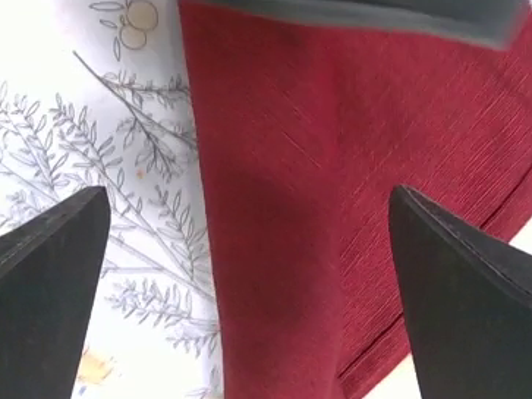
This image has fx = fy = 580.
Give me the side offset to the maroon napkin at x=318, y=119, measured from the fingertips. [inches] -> right 0.8in
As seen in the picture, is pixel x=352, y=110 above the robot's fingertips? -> yes
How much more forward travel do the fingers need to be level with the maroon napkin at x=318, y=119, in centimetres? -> 2.9cm
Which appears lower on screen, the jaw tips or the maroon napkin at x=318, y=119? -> the jaw tips
